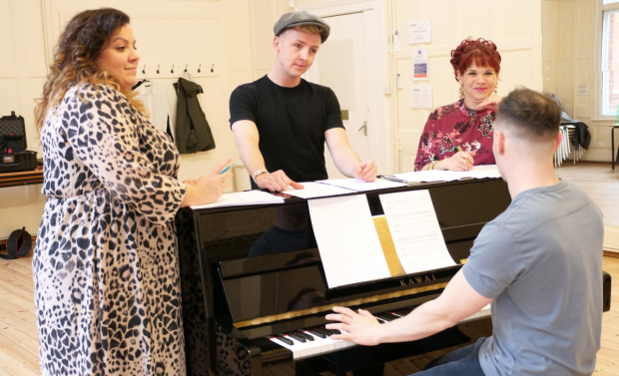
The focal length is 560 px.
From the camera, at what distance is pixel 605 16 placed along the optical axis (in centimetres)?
430

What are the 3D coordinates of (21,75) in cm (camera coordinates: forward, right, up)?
(547, -280, 110)

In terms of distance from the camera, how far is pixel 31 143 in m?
5.61

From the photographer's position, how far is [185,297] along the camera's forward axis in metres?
1.83

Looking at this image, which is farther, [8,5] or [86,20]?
[8,5]

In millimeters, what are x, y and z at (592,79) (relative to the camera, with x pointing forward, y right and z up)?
(4395, 2209, 849)

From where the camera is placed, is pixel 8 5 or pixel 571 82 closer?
pixel 571 82

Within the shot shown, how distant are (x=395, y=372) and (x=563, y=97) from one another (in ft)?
10.7

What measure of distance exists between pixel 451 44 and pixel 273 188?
11.4 ft

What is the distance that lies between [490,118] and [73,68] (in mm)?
1807

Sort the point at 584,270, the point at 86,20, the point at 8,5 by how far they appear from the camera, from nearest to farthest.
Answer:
the point at 584,270 → the point at 86,20 → the point at 8,5

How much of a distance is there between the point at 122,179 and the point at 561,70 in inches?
154

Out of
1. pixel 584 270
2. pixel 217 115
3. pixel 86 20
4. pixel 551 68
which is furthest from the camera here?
pixel 217 115

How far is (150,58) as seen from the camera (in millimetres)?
6121

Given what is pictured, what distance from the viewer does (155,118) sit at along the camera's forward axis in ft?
19.9

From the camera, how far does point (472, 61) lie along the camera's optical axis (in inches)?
102

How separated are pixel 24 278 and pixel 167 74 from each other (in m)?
2.67

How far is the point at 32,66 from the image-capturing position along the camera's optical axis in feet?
18.1

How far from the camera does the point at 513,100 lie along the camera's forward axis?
52.3 inches

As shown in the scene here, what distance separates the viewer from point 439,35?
4973 millimetres

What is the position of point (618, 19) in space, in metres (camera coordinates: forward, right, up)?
(4.26, 2.34, 1.28)

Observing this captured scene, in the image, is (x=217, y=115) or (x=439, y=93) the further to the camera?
(x=217, y=115)

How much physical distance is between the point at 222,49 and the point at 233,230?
5250mm
